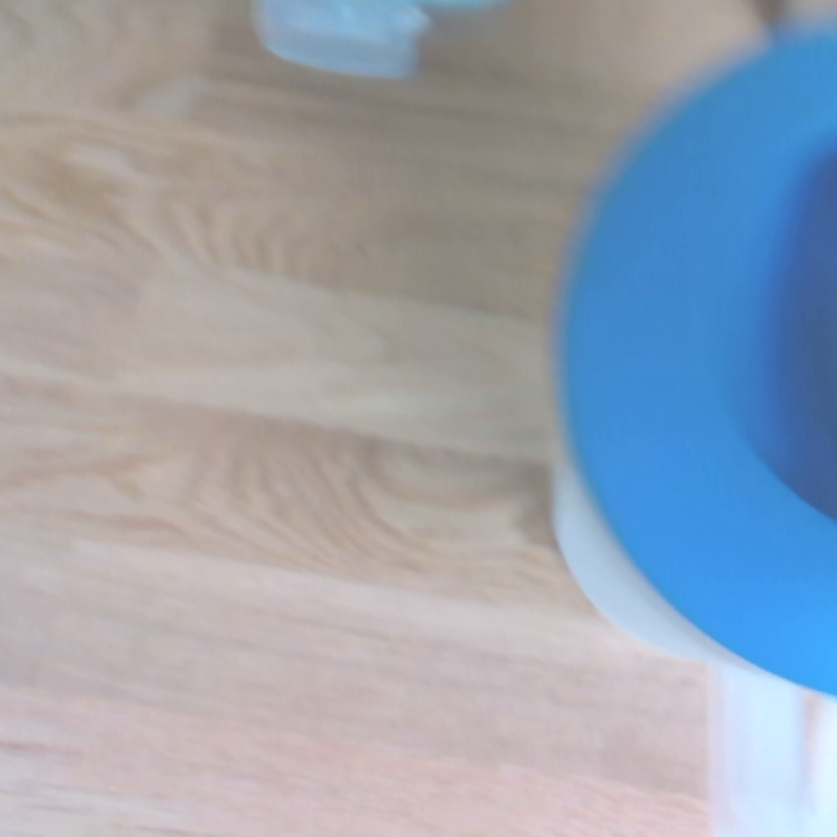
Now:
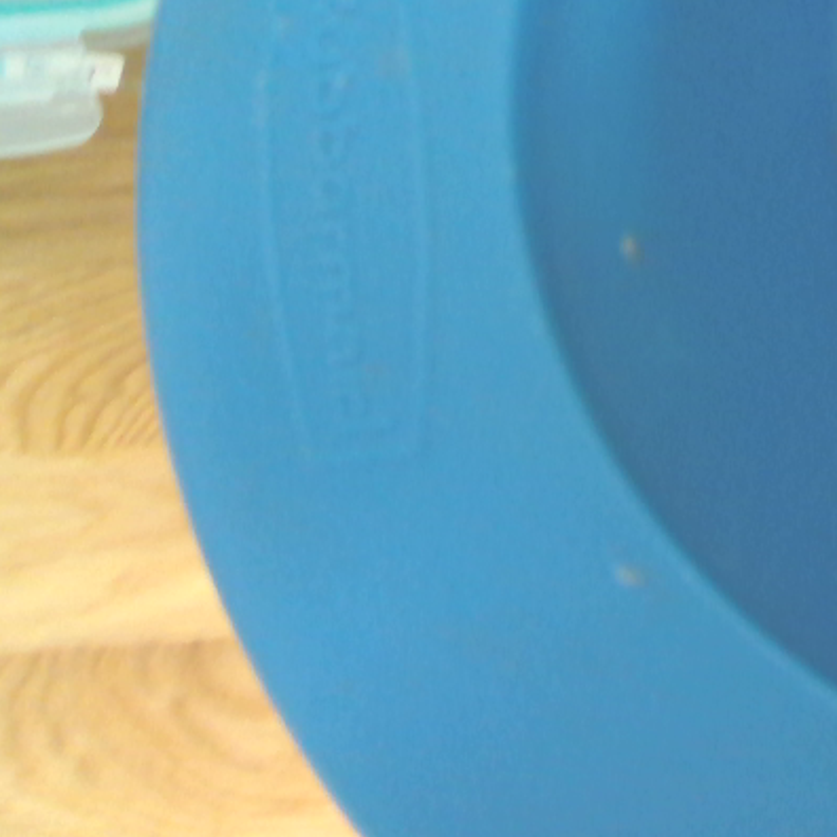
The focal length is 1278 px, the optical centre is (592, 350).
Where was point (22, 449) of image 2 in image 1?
[288, 276]
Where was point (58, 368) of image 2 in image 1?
[322, 224]
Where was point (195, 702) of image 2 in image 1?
[364, 480]
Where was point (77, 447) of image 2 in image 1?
[328, 284]
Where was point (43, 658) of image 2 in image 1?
[269, 422]
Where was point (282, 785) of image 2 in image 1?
[410, 552]
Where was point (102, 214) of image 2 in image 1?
[376, 121]
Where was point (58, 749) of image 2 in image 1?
[266, 486]
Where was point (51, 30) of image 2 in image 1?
out of view
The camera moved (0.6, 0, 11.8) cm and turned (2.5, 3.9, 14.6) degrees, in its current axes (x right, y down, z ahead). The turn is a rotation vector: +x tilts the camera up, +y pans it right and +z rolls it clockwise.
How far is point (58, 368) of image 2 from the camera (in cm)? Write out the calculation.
In image 1: (322, 224)
Lens distortion: small
With the camera's turn undone = (322, 224) rotated by (-2.5, -3.9, -14.6) degrees = (215, 362)
Parallax in x = 215 - 58 = 157 px
Pixels from centre = 215 - 592 = -377 px
Depth = (focal length * move right - pixels from centre * move ahead) / parallax = (1278 * 0.6 - (-377) * 11.8) / 157 = (766.8 - (-4448.6)) / 157 = 5215.4 / 157 = 33.2 cm
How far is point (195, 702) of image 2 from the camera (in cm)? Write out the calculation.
In image 1: (364, 480)
Lens distortion: small
With the camera's turn undone = (364, 480) rotated by (-2.5, -3.9, -14.6) degrees = (321, 604)
Parallax in x = 321 - 195 = 126 px
Pixels from centre = 321 - 592 = -271 px
Depth = (focal length * move right - pixels from centre * move ahead) / parallax = (1278 * 0.6 - (-271) * 11.8) / 126 = (766.8 - (-3197.8)) / 126 = 3964.6 / 126 = 31.5 cm
